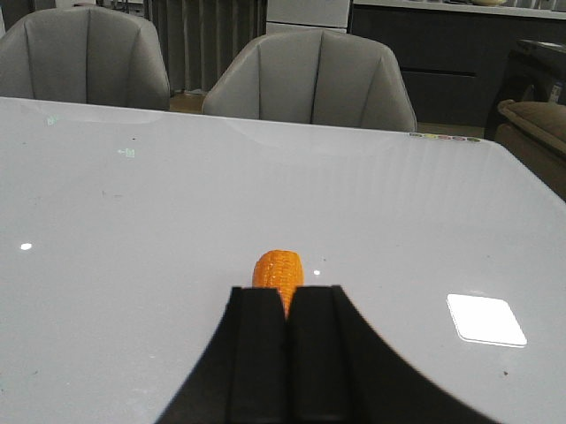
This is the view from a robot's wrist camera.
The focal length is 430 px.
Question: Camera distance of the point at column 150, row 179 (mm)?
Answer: ~605 mm

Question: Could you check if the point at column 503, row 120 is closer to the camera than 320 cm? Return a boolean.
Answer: true

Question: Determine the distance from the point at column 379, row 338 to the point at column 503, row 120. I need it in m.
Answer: ~1.728 m

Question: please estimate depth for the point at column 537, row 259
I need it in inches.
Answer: ~19.2 in

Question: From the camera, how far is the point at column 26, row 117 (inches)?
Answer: ~31.7 in

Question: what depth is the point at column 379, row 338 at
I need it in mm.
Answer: ~89 mm

